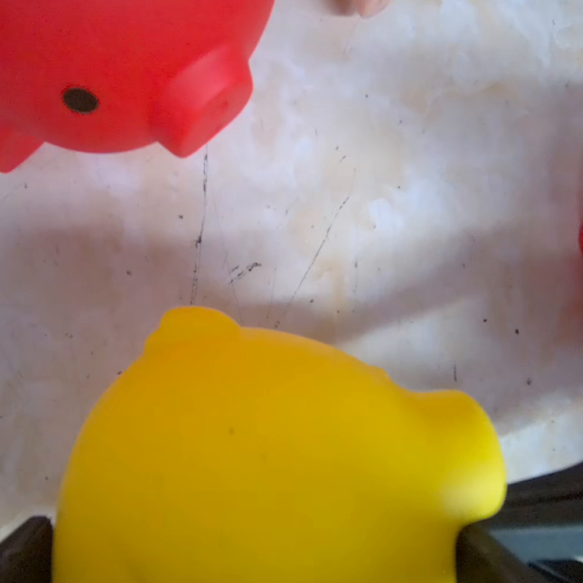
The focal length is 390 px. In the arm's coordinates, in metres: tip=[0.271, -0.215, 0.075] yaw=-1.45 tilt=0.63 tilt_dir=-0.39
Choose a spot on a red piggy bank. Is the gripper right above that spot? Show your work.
Red piggy bank: pixel (84, 59)
Spot straight below the gripper: (243, 537)
Gap right in the image ≈ -0.038 m
Gap up in the image ≈ 0.099 m
Image right, in the arm's axes = (cos(yaw), sin(yaw)) = (cos(-1.45), sin(-1.45)) = (0.121, -0.993)
Image up, in the arm's axes = (-sin(yaw), cos(yaw)) = (0.993, 0.121)
Move = gap right × image right + gap up × image up = -0.038 × (0.121, -0.993) + 0.099 × (0.993, 0.121) = (0.094, 0.050) m
Target = tip + move = (0.271, -0.215) + (0.094, 0.050) = (0.365, -0.165) m
Distance to move = √(0.094² + 0.050²) = 0.106 m
Lined up (within 0.02 m)? 0.106 ≥ 0.02, so no
